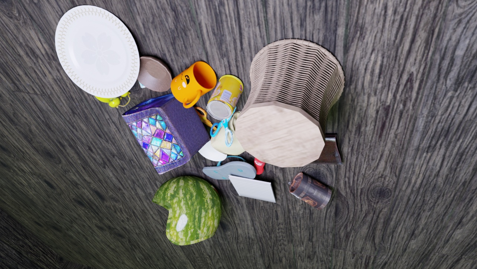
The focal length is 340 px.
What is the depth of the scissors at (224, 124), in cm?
94.7
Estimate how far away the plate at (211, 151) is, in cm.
111.6
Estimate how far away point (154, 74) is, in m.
0.91
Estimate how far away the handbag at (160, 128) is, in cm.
100.2
